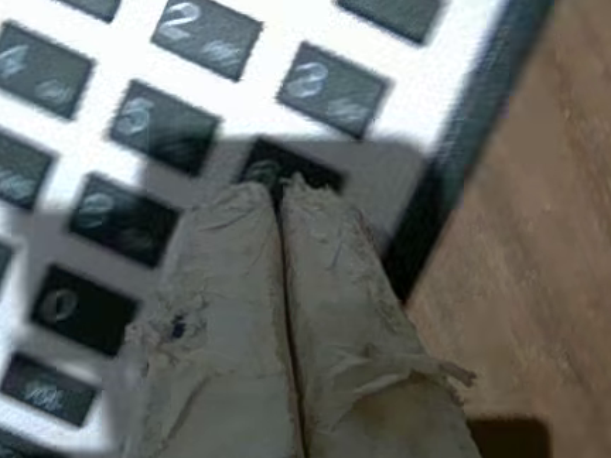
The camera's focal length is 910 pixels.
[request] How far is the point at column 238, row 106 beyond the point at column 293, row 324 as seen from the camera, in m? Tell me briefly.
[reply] That's about 0.034 m.
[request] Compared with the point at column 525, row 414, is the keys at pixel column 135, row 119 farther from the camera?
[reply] No.
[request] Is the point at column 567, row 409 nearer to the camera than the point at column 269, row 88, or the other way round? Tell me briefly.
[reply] The point at column 269, row 88 is closer.
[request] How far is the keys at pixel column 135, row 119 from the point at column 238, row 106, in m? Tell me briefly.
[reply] Around 0.015 m, point to point.
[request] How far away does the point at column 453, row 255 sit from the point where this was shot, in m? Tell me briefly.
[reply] 0.182 m, roughly.
